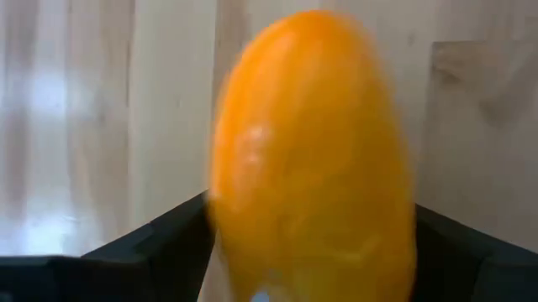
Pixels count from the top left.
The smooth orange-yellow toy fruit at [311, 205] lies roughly 3.8 cm from the fingertips.
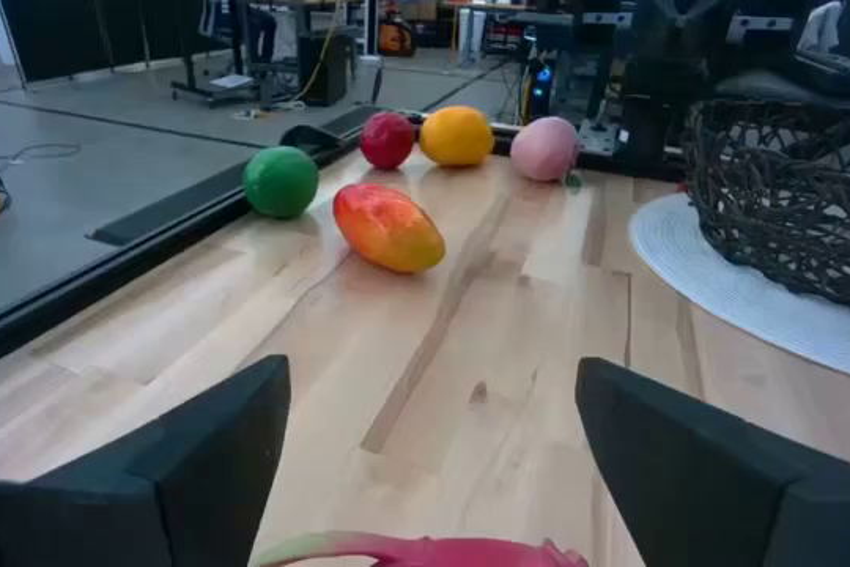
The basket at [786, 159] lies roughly 40.9 cm from the fingertips.
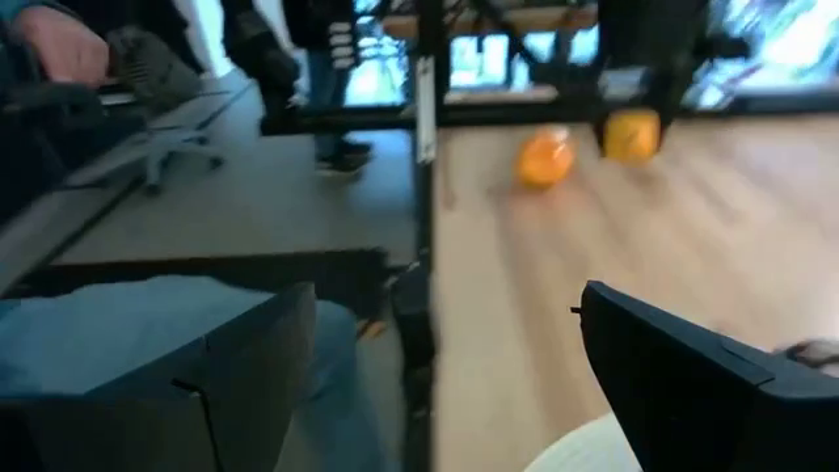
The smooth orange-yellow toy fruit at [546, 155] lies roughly 42.7 cm from the fingertips.
